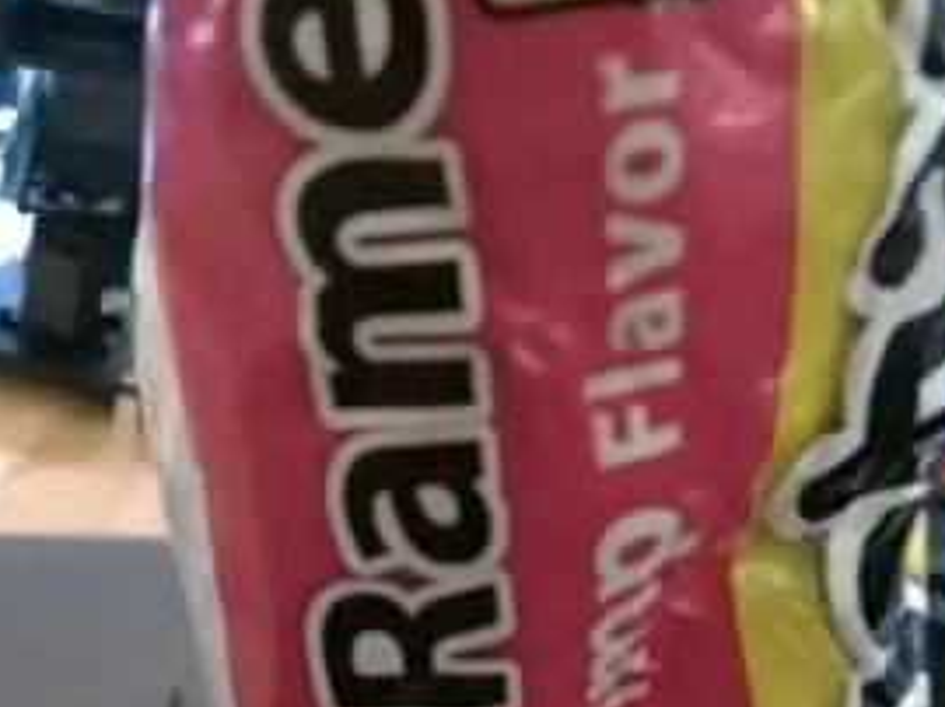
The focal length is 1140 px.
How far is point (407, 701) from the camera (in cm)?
6.0
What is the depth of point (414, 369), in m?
0.06
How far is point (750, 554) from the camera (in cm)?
6.0
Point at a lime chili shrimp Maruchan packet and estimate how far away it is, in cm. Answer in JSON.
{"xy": [565, 75], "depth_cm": 5.1}
